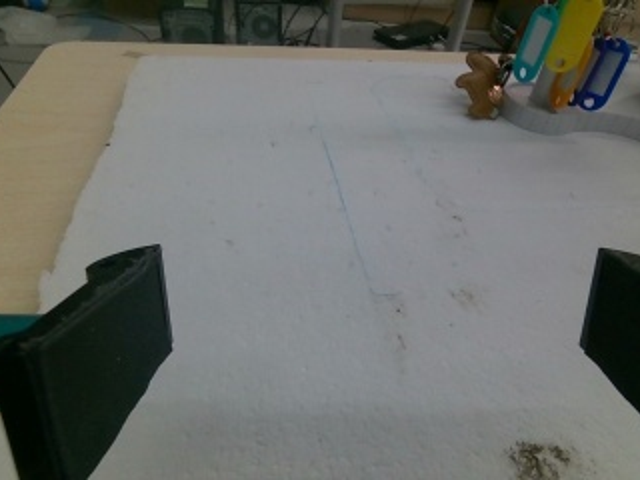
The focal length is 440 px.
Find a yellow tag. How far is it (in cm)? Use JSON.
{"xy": [581, 25], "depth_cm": 27.5}
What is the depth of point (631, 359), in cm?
8.3
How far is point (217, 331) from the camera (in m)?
0.17
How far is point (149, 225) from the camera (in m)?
0.21
